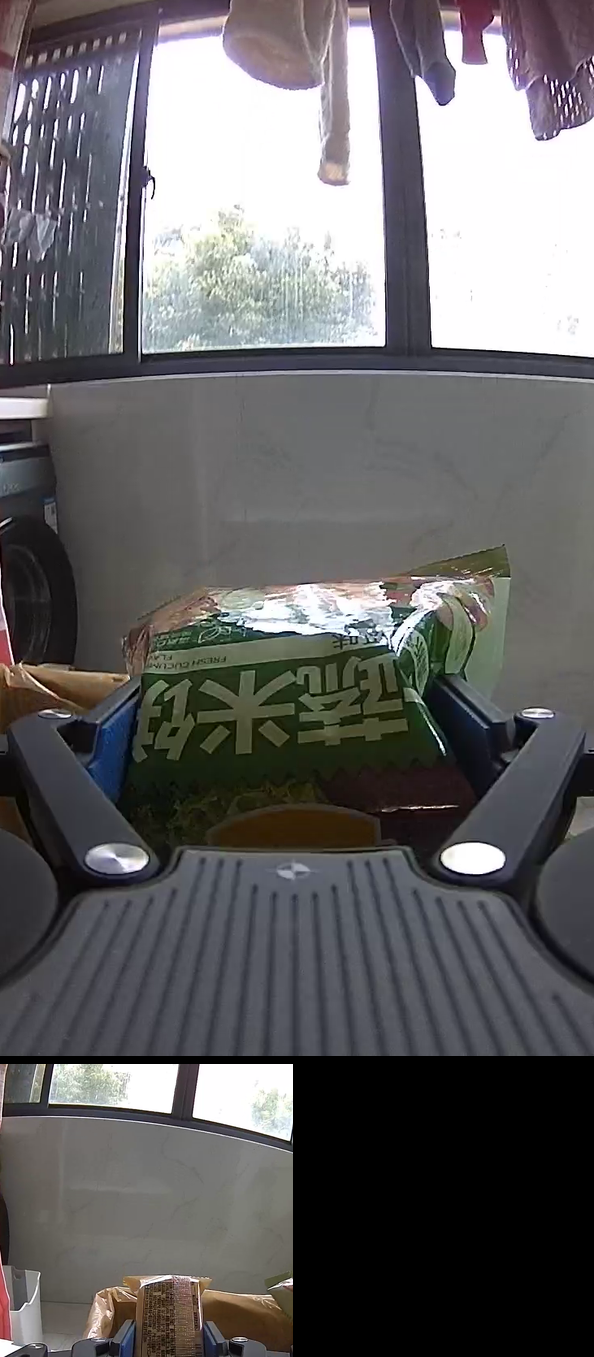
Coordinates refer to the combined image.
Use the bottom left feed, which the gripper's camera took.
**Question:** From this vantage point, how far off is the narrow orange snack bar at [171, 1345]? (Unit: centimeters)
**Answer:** 12.0 cm.

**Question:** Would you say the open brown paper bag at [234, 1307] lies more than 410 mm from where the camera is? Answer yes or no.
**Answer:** No.

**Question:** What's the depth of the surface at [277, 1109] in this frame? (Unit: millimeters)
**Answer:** 1576 mm.

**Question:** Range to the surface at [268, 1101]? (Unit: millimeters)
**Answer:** 1559 mm.

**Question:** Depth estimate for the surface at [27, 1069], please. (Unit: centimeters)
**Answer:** 136.4 cm.

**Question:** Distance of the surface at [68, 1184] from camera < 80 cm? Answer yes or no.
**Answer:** No.

